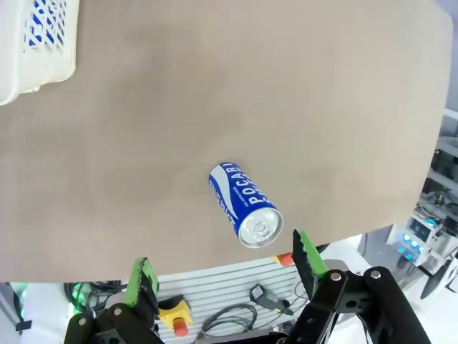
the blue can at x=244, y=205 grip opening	46 millimeters
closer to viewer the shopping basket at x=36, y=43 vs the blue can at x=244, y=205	the shopping basket
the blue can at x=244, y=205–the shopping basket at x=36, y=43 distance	250 millimeters
